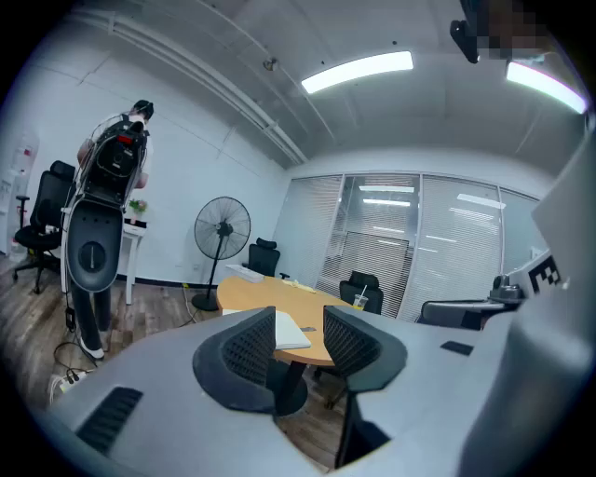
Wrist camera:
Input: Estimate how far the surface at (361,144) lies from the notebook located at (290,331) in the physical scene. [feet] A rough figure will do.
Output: 9 ft
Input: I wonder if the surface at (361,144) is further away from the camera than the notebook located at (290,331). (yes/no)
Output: yes
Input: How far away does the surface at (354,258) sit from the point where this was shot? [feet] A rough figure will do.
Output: 6 ft
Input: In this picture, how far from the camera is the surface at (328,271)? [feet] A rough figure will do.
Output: 6 ft
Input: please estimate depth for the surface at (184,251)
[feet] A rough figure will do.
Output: 5 ft
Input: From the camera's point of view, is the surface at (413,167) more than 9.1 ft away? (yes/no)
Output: no
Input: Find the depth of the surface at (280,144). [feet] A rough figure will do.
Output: 7 ft
